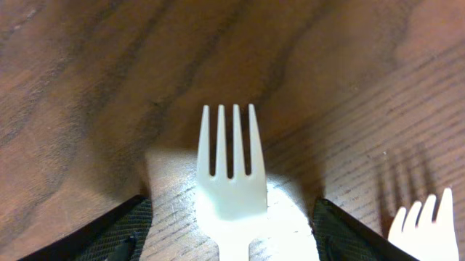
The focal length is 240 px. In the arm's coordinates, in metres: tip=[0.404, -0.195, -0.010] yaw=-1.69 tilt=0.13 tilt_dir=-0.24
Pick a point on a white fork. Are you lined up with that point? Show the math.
White fork: at (231, 198)
Where the gripper would land: (229, 215)
Gap right in the picture ≈ 0.000 m
Gap up in the picture ≈ 0.011 m
Picture right, in the arm's axes = (cos(yaw), sin(yaw)) = (cos(-1.69), sin(-1.69)) = (-0.119, -0.993)
Picture up, in the arm's axes = (-sin(yaw), cos(yaw)) = (0.993, -0.119)
Move = gap right × picture right + gap up × picture up = 0.000 × (-0.119, -0.993) + 0.011 × (0.993, -0.119) = (0.011, -0.001) m
New position = tip + move = (0.404, -0.195) + (0.011, -0.001) = (0.415, -0.196) m
Distance to move = √(0.011² + (-0.001)²) = 0.011 m
Lined up (within 0.02 m)? 0.011 < 0.02, so yes
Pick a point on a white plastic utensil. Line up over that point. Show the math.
White plastic utensil: at (426, 241)
Where the gripper would land: (229, 215)
Gap right in the picture ≈ 0.079 m
Gap up in the picture ≈ -0.010 m
Picture right, in the arm's axes = (cos(yaw), sin(yaw)) = (cos(-1.69), sin(-1.69)) = (-0.119, -0.993)
Picture up, in the arm's axes = (-sin(yaw), cos(yaw)) = (0.993, -0.119)
Move = gap right × picture right + gap up × picture up = 0.079 × (-0.119, -0.993) + (-0.010) × (0.993, -0.119) = (-0.019, -0.077) m
New position = tip + move = (0.404, -0.195) + (-0.019, -0.077) = (0.385, -0.272) m
Distance to move = √((-0.019)² + (-0.077)²) = 0.079 m
Lined up before the move (within 0.02 m)? 0.079 ≥ 0.02, so no
